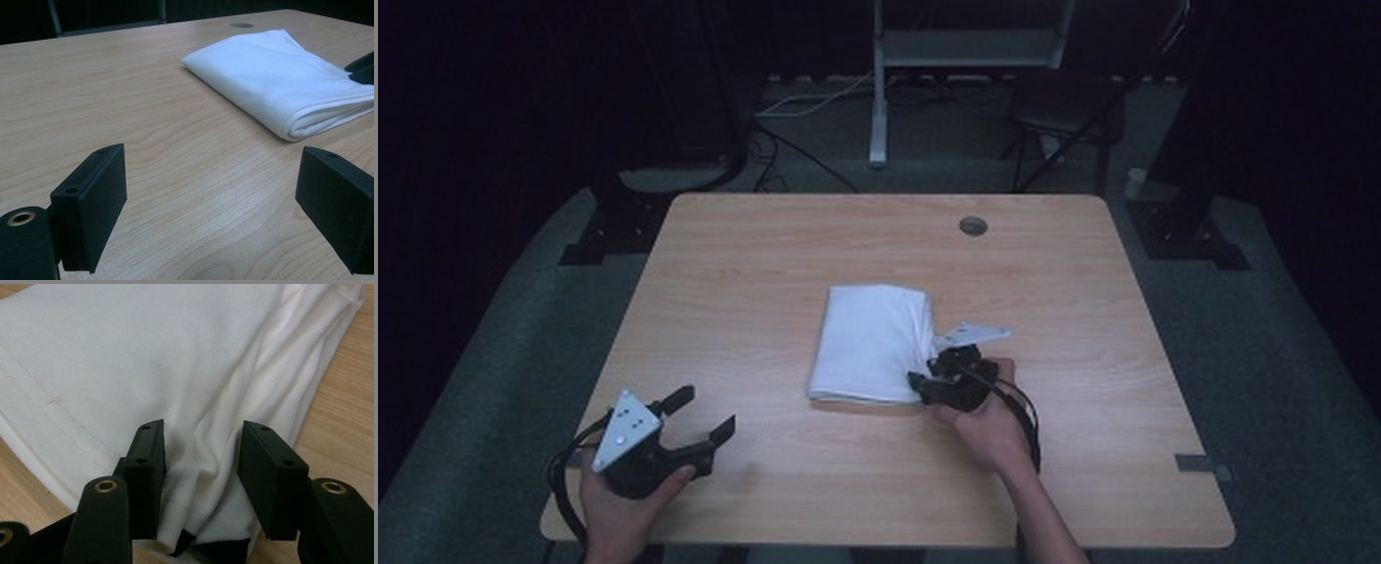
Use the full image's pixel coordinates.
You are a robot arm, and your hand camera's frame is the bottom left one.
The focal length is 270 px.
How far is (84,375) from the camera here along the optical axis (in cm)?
12.4

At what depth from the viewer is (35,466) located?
9.9 cm

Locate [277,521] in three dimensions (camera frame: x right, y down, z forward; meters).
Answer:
(0.024, 0.026, 0.072)

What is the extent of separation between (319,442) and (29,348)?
0.15 m

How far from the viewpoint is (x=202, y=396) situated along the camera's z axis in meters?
0.11

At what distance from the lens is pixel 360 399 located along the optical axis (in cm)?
12.7

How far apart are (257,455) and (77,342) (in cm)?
11.2

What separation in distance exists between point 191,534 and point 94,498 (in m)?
0.04

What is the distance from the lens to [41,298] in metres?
0.16

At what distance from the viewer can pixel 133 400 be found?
0.11 metres

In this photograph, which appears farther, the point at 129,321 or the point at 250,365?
the point at 129,321

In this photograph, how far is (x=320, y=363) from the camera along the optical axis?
0.13 m

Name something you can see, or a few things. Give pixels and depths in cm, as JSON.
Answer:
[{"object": "cloth", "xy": [163, 358], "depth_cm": 12.6}]

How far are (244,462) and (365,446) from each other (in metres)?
0.06

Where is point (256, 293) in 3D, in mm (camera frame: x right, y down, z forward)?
(38, -72, 147)

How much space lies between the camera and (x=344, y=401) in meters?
0.13

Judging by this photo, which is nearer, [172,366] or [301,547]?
[301,547]

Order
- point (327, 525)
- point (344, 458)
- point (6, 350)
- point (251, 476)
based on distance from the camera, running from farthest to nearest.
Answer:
point (6, 350), point (344, 458), point (251, 476), point (327, 525)
